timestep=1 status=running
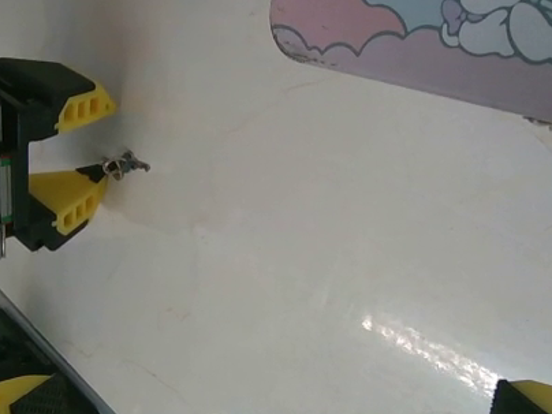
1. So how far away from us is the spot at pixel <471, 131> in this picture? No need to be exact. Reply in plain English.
The spot at pixel <471, 131> is at a depth of 19 cm.
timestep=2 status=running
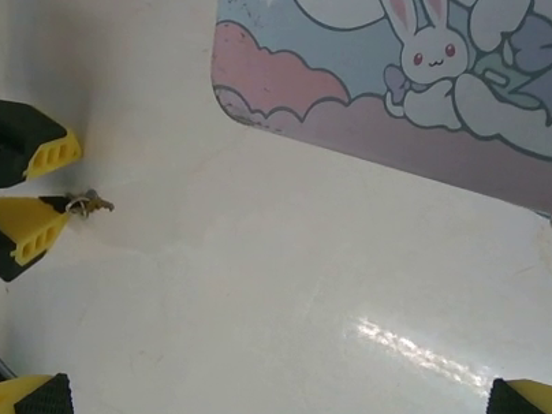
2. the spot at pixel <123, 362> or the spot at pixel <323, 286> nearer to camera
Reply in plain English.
Of the spot at pixel <123, 362> and the spot at pixel <323, 286>, nearest the camera position is the spot at pixel <323, 286>.
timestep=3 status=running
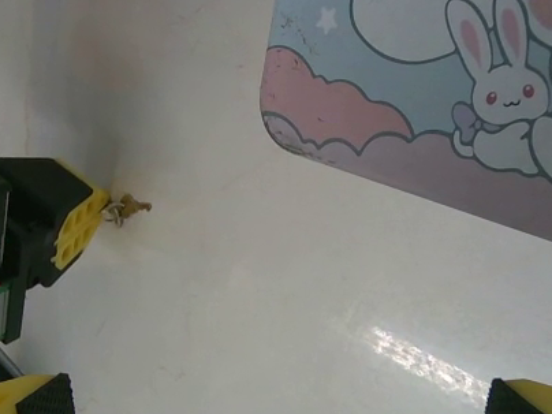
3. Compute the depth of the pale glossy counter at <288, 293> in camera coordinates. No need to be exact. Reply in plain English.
The pale glossy counter at <288, 293> is at a depth of 24 cm.
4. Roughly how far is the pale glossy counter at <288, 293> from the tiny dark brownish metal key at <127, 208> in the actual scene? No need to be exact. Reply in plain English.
The real-world distance between the pale glossy counter at <288, 293> and the tiny dark brownish metal key at <127, 208> is approximately 13 cm.
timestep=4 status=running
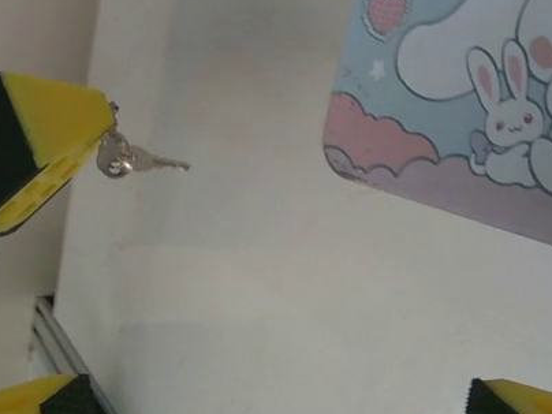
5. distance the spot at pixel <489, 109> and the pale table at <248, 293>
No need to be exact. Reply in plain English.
The segment joining the spot at pixel <489, 109> and the pale table at <248, 293> has a length of 23 cm.
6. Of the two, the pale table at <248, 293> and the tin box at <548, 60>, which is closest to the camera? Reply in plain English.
When the pale table at <248, 293> and the tin box at <548, 60> are compared by distance to the camera, the closer is the tin box.
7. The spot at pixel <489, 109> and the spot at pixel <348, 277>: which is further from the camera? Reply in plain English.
In terms of distance to the camera, between the spot at pixel <489, 109> and the spot at pixel <348, 277> the larger belongs to the spot at pixel <348, 277>.
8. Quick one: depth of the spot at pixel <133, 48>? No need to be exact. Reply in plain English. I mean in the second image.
The camera is separated from the spot at pixel <133, 48> by 29 cm.
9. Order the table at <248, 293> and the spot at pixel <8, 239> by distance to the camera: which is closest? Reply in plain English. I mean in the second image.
Of the table at <248, 293> and the spot at pixel <8, 239>, nearest the camera position is the table at <248, 293>.
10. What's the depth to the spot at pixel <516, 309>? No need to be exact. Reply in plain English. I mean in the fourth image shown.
By my estimate, the spot at pixel <516, 309> is 19 cm from the camera.
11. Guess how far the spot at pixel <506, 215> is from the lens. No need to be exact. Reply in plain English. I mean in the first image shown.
Relative to the camera, the spot at pixel <506, 215> sits at a depth of 19 cm.
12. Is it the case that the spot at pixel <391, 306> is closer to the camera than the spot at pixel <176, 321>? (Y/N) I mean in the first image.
Y
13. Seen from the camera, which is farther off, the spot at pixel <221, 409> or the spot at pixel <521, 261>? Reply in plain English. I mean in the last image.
Of the spot at pixel <221, 409> and the spot at pixel <521, 261>, the camera is farther from the spot at pixel <221, 409>.
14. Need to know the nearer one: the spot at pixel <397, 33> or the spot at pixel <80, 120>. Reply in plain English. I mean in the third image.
Weighing the spot at pixel <397, 33> against the spot at pixel <80, 120> for camera distance, the nearer is the spot at pixel <397, 33>.
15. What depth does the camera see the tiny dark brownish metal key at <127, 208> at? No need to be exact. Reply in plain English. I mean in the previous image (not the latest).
From where the picture was taken, the tiny dark brownish metal key at <127, 208> is about 32 cm away.
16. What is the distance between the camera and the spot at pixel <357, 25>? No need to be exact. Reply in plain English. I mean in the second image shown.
The distance between the lens and the spot at pixel <357, 25> is 12 cm.
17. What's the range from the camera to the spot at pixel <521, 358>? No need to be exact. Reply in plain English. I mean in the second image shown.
The spot at pixel <521, 358> is at a depth of 17 cm.
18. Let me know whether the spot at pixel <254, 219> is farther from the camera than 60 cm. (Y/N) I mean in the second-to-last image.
N
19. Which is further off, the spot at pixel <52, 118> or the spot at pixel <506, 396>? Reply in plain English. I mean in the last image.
Between the spot at pixel <52, 118> and the spot at pixel <506, 396>, the one lying at greater depth is the spot at pixel <52, 118>.
